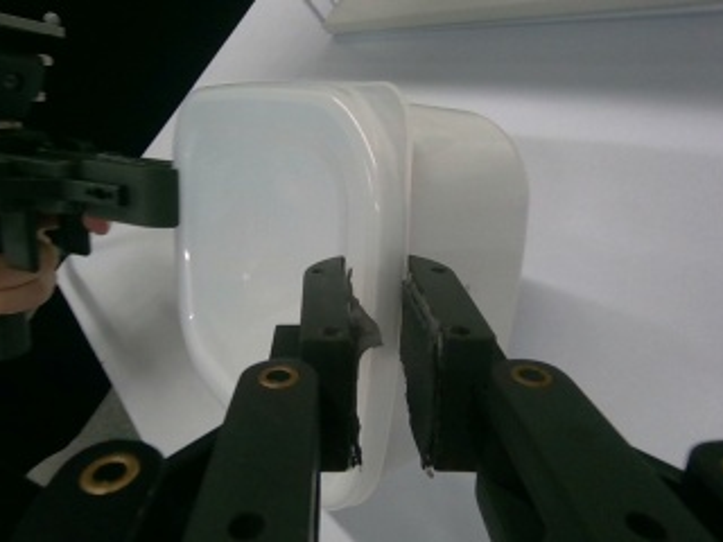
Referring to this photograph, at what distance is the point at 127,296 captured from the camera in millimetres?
377

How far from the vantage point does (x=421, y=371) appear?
0.273 ft

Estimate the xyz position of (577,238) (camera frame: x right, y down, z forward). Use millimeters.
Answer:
(83, -13, 195)

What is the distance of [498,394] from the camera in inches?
2.70

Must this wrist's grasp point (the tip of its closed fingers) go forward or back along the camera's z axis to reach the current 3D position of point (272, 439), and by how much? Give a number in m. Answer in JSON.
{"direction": "back", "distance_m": 0.056}

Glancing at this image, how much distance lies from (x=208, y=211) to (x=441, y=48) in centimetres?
19.0

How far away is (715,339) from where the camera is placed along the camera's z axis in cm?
15.5

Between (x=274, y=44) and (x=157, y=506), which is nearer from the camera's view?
(x=157, y=506)

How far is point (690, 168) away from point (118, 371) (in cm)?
34.5

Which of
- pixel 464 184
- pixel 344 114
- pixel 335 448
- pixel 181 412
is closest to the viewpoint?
pixel 335 448

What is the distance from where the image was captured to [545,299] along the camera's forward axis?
0.628ft

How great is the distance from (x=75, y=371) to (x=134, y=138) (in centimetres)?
61.9

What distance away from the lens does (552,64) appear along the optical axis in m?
0.243

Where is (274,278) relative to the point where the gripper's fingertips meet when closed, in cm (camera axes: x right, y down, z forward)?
(-3.1, -0.4, 5.0)

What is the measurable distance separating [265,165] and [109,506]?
0.407 feet

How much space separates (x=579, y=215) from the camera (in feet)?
0.654

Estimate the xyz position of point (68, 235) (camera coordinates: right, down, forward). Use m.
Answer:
(-0.144, -0.017, 0.233)

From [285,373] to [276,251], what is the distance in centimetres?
9.5

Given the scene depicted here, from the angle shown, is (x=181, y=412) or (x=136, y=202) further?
(x=181, y=412)

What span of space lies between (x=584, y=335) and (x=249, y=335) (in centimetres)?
11.9

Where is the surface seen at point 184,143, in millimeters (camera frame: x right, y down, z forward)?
(-72, -51, 194)

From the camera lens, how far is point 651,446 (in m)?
0.151

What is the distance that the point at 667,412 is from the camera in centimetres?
15.3

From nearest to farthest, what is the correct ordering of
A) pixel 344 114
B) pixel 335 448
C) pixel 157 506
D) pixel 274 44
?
pixel 157 506, pixel 335 448, pixel 344 114, pixel 274 44

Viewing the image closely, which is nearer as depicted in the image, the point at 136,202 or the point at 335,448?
the point at 335,448

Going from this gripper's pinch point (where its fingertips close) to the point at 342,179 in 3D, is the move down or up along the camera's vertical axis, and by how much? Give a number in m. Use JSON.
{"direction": "up", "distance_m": 0.026}

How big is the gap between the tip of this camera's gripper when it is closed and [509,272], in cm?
6.8
